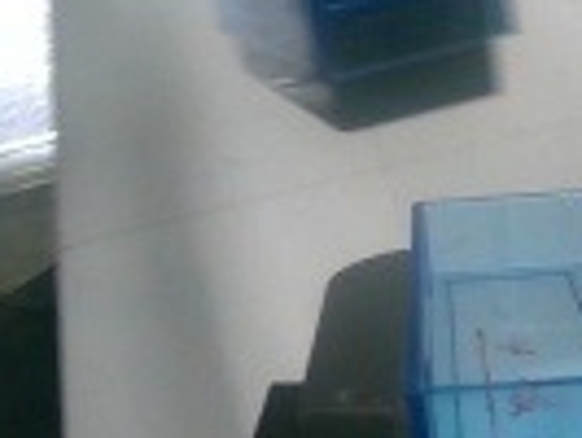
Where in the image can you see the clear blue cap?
(544, 348)

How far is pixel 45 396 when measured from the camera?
0.33 metres

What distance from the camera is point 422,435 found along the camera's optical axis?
78 mm

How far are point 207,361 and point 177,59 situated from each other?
140 millimetres

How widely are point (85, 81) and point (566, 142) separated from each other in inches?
7.03

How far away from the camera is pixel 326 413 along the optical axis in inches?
3.01

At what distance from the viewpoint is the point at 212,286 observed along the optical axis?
11.42 inches

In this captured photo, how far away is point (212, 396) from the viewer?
0.863 ft

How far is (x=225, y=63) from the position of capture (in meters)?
0.36

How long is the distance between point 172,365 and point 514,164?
12.4cm

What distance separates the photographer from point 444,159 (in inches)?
12.16

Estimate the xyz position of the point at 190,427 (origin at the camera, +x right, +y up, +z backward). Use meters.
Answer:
(-0.026, -0.056, -0.258)

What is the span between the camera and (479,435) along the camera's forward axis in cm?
7.8

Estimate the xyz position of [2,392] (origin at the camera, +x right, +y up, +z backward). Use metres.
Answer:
(-0.095, -0.059, -0.333)
